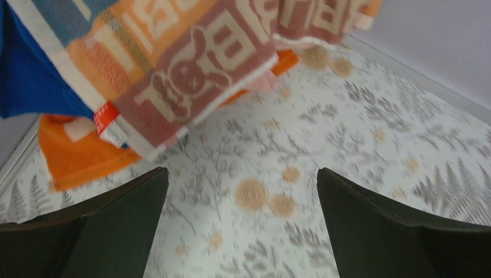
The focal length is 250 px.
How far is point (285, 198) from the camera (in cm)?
31.0
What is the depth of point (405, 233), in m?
0.069
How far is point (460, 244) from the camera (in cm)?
5.1
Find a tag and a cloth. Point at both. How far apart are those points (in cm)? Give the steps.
Tag: pixel (111, 133), depth ≈ 22.4 cm
Cloth: pixel (161, 57), depth ≈ 22.9 cm
Offset in the image plane ≈ 8.2 cm
Depth offset = 22.9 - 22.4 = 0.5 cm
Total distance = √(offset in the image plane² + depth offset²) = √(8.2² + 0.5²) = 8.2 cm
